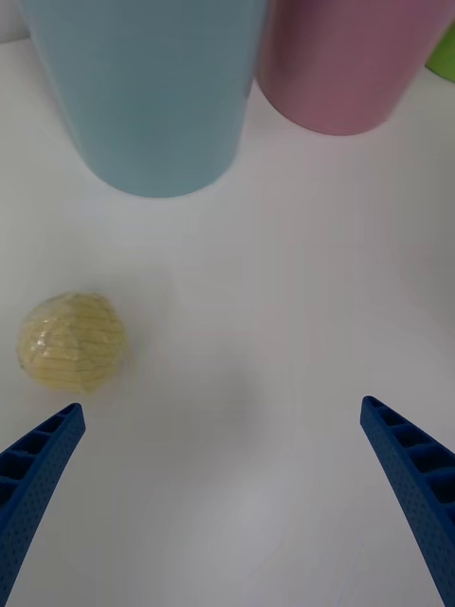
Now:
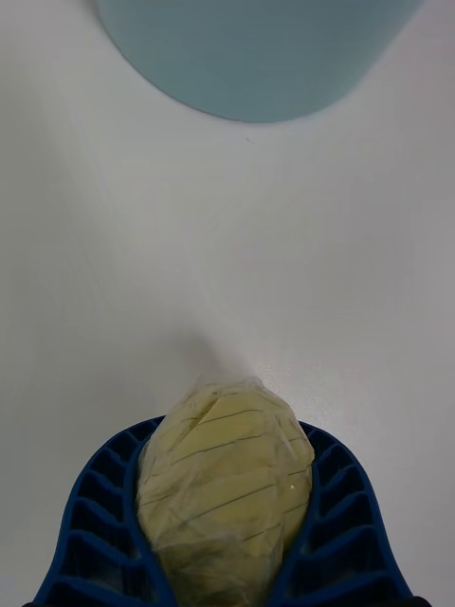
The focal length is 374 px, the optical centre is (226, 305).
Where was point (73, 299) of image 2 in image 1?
[22, 278]
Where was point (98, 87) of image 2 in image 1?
[64, 175]
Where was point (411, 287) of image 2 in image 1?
[224, 291]
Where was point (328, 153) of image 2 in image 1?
[186, 214]
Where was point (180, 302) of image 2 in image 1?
[82, 285]
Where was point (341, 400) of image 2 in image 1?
[167, 351]
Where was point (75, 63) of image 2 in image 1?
[55, 162]
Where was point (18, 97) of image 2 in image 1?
[21, 177]
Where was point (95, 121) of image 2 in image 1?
[58, 191]
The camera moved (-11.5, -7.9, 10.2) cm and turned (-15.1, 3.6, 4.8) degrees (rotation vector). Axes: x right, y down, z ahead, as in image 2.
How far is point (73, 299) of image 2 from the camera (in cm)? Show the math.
Same point in image 1: (22, 278)
Lens distortion: small
Corrected for the turn = (22, 278) rotated by (15.1, -3.6, -4.8) degrees = (-27, 192)
Disparity in y = 192 - 299 = -107 px
Pixels from centre = 192 - 305 = -113 px
Depth = (focal length * move down - pixels from centre * move ahead) / disparity = (374 * (-7.9) - (-113) * 10.2) / (-107) = (-2954.6 - (-1152.6)) / (-107) = -1802 / (-107) = 16.8 cm
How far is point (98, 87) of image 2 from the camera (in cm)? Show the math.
Same point in image 1: (64, 175)
Lens distortion: small
Corrected for the turn = (64, 175) rotated by (15.1, -3.6, -4.8) degrees = (-7, 62)
Disparity in x = -7 - 98 = -105 px
Pixels from centre = -7 - 226 = -233 px
Depth = (focal length * move right - pixels from centre * move ahead) / disparity = (374 * (-11.5) - (-233) * 10.2) / (-105) = (-4301 - (-2376.6)) / (-105) = -1924.4 / (-105) = 18.3 cm
